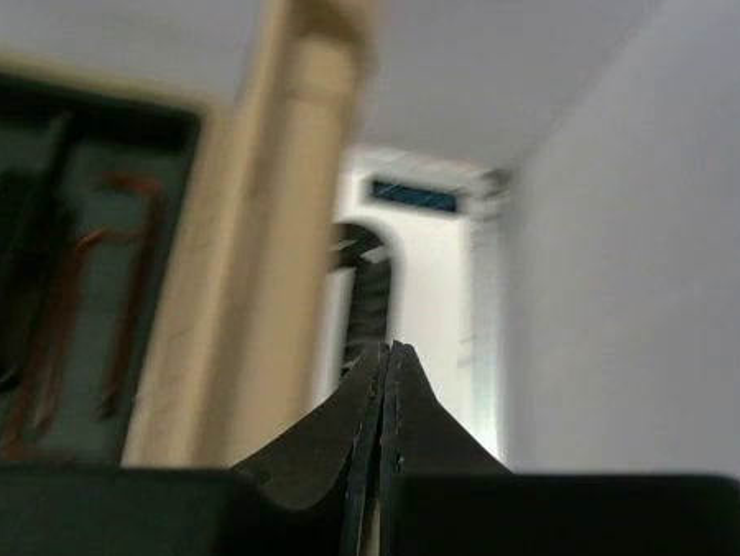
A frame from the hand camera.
I'd like to know which is nearer the camera: point 719,115 or point 204,117. Answer in a sentence.
Comparing point 719,115 with point 204,117, the nearer to the camera is point 719,115.
How far off is point 186,214 from point 204,117? Answer in a sentence.
Measured point to point, point 204,117 and point 186,214 are 8.0 cm apart.
Estimate the real-world distance between point 548,104 and point 278,153. Answer in a sentence.
From point 548,104 to point 278,153 it is 49.1 cm.
